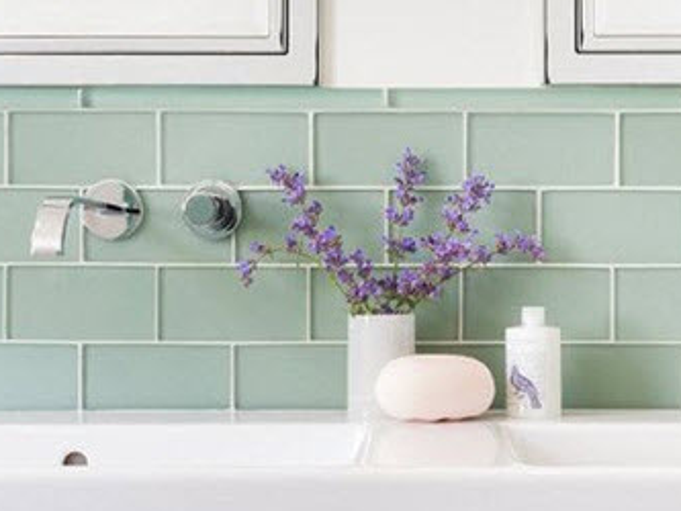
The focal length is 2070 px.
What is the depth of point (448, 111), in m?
2.166
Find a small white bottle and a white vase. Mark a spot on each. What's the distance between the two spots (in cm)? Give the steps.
Small white bottle: at (532, 366), depth: about 206.2 cm
White vase: at (375, 354), depth: about 207.4 cm
Difference across the image: about 15.7 cm
Depth difference = 207.4 - 206.2 = 1.2 cm
Straight-line distance = sqrt(difference across the image^2 + depth difference^2) = sqrt(15.7^2 + 1.2^2) = 15.7 cm
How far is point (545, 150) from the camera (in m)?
2.167
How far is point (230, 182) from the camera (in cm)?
216.4
